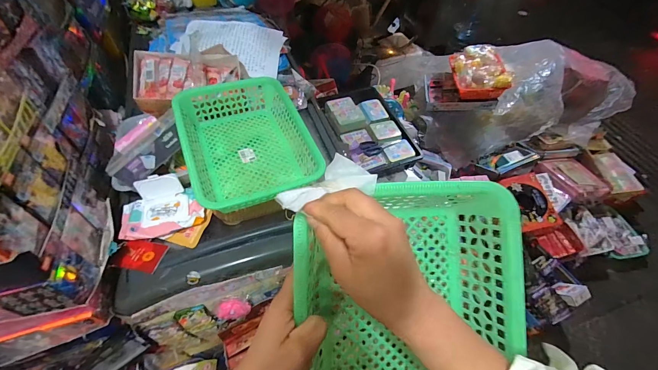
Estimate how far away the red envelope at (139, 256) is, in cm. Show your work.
Opposite edges: (111, 263), (168, 246)
True span ~ 12.1 cm
Apparent span = sqrt((168 - 111)**2 + (263 - 246)**2) = 59 px
Focal length ~ 300 px
Distance = focal length * true span / apparent span = 300 * 12.1 / 59 = 61.5 cm
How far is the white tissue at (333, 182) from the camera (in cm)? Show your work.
Opposite edges: (275, 198), (377, 174)
True span ~ 9.7 cm
Apparent span = sqrt((377 - 275)**2 + (198 - 174)**2) = 105 px
Distance = focal length * true span / apparent span = 300 * 9.7 / 105 = 27.7 cm
